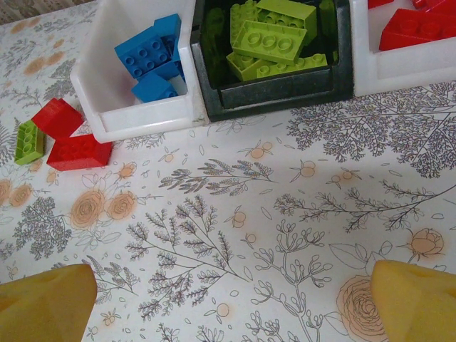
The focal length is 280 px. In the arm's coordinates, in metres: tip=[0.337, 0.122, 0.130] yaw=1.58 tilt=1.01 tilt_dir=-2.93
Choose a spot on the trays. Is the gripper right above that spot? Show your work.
Trays: at (278, 100)
Spot straight below the gripper: (284, 305)
Gap right in the picture ≈ 0.018 m, after correcting for the viewing angle (in raw pixels, the point is left of the landing spot)
Gap up in the picture ≈ 0.149 m
Picture right, in the arm's axes = (cos(yaw), sin(yaw)) = (cos(1.58), sin(1.58)) = (-0.009, 1.000)
Picture up, in the arm's axes = (-sin(yaw), cos(yaw)) = (-1.000, -0.009)
Move = gap right × picture right + gap up × picture up = 0.018 × (-0.009, 1.000) + 0.149 × (-1.000, -0.009) = (-0.149, 0.017) m
New position = tip + move = (0.337, 0.122) + (-0.149, 0.017) = (0.188, 0.139) m
Length of the move = √((-0.149)² + 0.017²) = 0.150 m
Lined up (within 0.02 m)? 0.150 ≥ 0.02, so no
